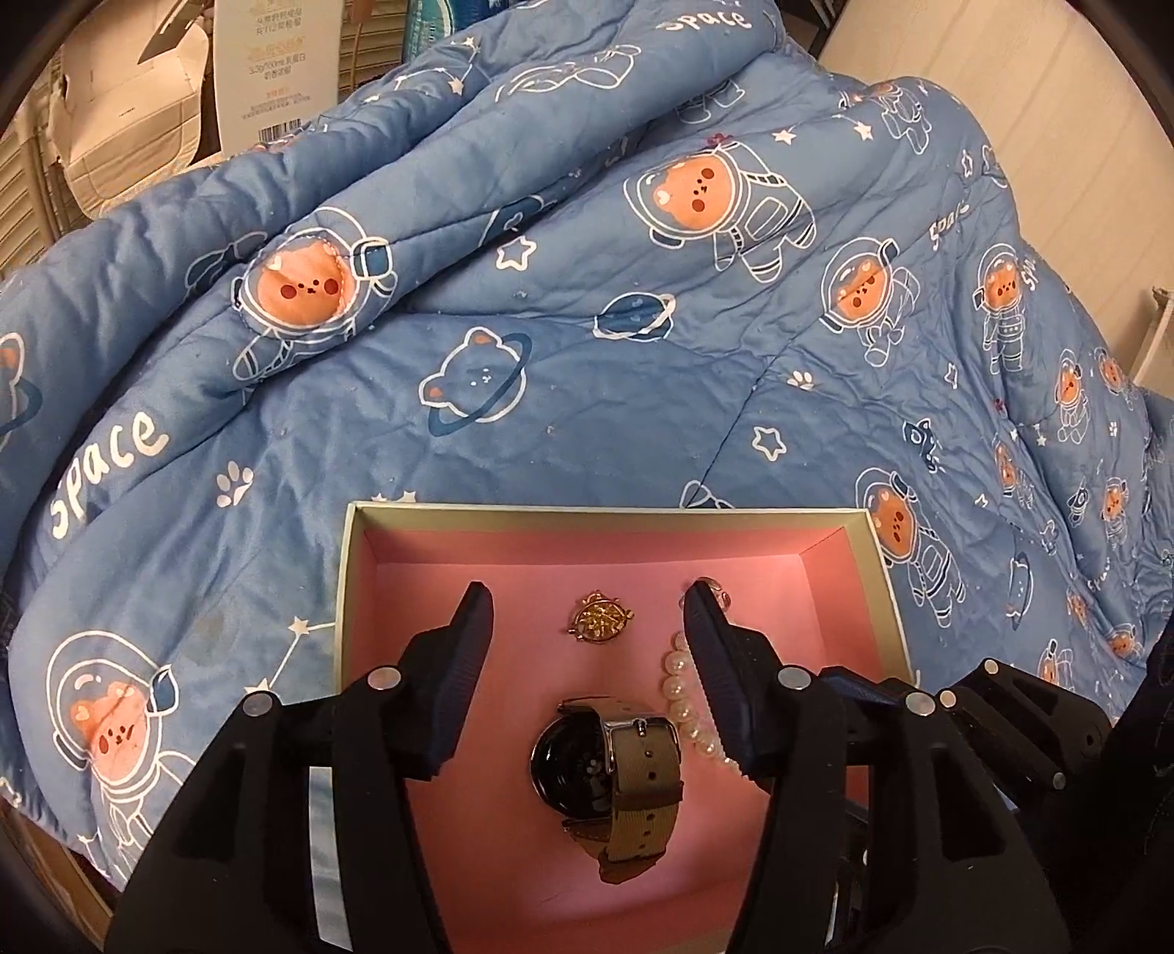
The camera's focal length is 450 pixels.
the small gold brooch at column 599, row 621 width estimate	2.0 centimetres
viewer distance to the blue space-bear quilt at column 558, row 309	23.4 centimetres
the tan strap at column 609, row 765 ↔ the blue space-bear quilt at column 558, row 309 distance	21.5 centimetres
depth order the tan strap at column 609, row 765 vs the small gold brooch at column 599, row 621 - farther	The small gold brooch
